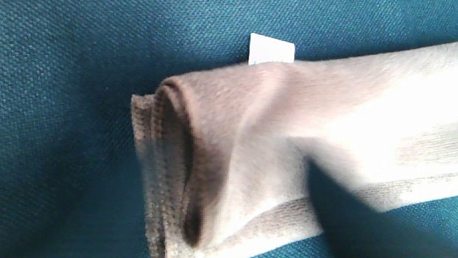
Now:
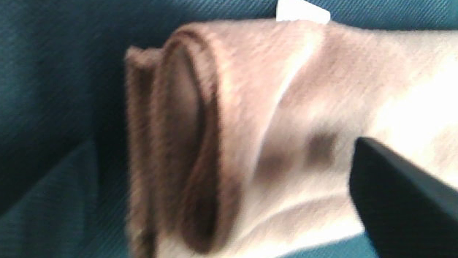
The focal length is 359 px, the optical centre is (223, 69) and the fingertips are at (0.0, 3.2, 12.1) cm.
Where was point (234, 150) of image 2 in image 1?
[208, 168]
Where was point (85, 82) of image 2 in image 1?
[100, 125]
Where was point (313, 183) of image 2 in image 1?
[288, 188]
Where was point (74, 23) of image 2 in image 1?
[90, 81]
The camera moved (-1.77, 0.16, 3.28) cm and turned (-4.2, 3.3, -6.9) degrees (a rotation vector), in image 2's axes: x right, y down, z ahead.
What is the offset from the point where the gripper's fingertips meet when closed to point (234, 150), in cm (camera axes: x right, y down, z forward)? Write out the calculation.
In image 1: (208, 168)
Lens distortion: small
With the camera's turn undone = (208, 168) rotated by (4.2, -3.3, 6.9) degrees = (178, 137)
Disparity in x = 178 - 234 = -56 px
Pixels from centre = 178 - 223 = -45 px
Depth = (focal length * move right - pixels from centre * move ahead) / disparity = (359 * (-1.77) - (-45) * 3.28) / (-56) = (-635.43 - (-147.6)) / (-56) = -487.83 / (-56) = 8.7 cm
Right of the camera = (x - centre x) * depth / focal length = (234 - 223) * 8.7 / 359 = 0.3 cm
Down from the camera = (y - centre y) * depth / focal length = (150 - 69) * 8.7 / 359 = 2.0 cm
Offset = (right, down, depth) - fingertips = (0.3, 2.0, 8.7) - (0.0, 3.2, 12.1) = (0.3, -1.2, -3.4) cm
Between the fingers? no
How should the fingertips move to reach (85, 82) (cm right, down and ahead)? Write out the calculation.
In image 1: (100, 125)
Lens distortion: small, but the shift is too small to rely on once the turn is undone
Depth by eye ≈ 11.9 cm
Right of the camera = (x - centre x) * depth / focal length = (85 - 223) * 11.9 / 359 = -4.6 cm
Down from the camera = (y - centre y) * depth / focal length = (82 - 69) * 11.9 / 359 = 0.4 cm
Offset = (right, down, depth) - fingertips = (-4.6, 0.4, 11.9) - (0.0, 3.2, 12.1) = (-4.6, -2.8, -0.2) cm
Between the fingers? no
